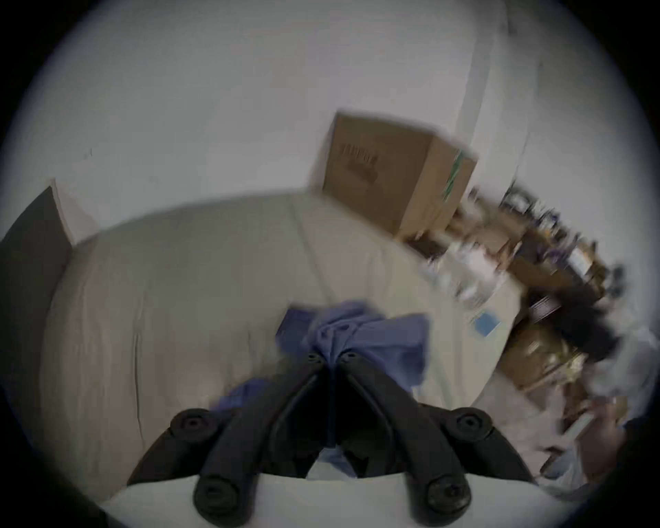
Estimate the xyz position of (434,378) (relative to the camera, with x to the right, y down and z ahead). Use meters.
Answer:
(0.235, 0.258, 0.353)

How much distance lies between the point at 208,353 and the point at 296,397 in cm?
36.0

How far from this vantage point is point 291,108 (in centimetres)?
74.2

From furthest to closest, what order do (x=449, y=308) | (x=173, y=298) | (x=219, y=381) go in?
1. (x=449, y=308)
2. (x=173, y=298)
3. (x=219, y=381)

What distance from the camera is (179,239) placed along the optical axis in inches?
21.58

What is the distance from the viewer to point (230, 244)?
57.9 centimetres

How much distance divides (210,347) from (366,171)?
2.900 feet

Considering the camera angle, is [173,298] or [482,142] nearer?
[173,298]

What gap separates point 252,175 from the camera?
34.41 inches

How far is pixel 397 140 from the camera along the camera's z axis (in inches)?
25.40

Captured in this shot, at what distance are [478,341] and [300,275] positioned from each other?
1.870 feet

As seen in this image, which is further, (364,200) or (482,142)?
(482,142)

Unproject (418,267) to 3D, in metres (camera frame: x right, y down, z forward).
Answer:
(0.322, 0.011, 0.670)

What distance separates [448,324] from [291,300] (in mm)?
447

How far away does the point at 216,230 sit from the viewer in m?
0.621

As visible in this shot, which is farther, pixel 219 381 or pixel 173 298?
pixel 173 298

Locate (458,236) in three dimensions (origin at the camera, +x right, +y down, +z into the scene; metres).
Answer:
(0.777, -0.174, 1.019)

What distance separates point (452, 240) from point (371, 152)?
2.114 ft

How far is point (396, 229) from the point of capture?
2.564ft

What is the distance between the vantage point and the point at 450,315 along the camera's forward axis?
51.4cm

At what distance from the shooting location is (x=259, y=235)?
639mm

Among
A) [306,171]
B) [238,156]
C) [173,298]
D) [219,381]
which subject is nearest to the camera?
[219,381]

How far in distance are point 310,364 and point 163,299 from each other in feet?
1.642
